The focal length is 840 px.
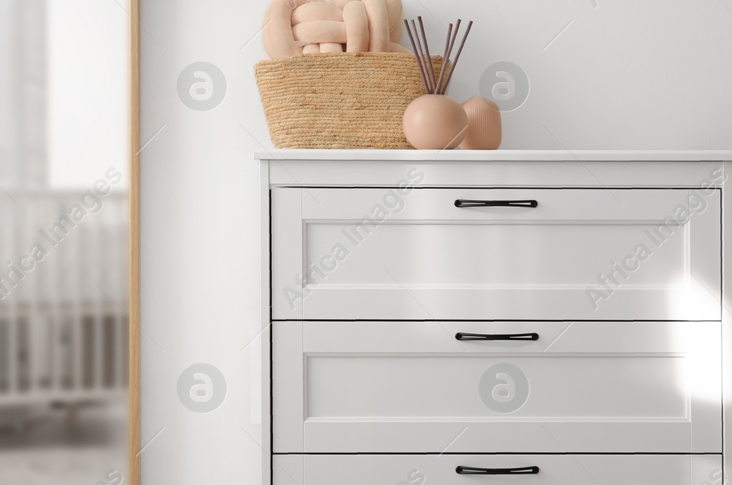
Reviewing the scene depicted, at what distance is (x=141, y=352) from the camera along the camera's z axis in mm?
1987

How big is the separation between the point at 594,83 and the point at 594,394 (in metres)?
0.78

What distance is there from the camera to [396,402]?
167 centimetres

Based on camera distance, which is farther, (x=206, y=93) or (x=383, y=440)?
(x=206, y=93)

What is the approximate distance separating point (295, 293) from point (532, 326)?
473 millimetres

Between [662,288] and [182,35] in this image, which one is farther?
[182,35]

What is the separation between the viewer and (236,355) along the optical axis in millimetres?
2005

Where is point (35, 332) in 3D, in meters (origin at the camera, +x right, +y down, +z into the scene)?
(-0.77, 0.21, 1.95)

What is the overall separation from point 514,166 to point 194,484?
1.06 m

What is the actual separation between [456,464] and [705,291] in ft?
1.96

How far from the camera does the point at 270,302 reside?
1649mm

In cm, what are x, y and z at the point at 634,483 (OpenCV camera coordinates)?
(53, 48, 167)

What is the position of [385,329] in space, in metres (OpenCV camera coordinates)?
(0.04, 0.17, 1.66)

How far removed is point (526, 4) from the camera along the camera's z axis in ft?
6.65

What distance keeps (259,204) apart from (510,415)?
648mm

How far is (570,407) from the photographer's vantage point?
1.68 meters

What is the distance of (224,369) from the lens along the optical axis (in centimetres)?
200

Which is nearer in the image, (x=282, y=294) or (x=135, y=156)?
(x=282, y=294)

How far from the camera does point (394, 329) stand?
1.66m

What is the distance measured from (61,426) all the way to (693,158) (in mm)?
1498

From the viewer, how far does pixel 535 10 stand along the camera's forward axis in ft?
6.66
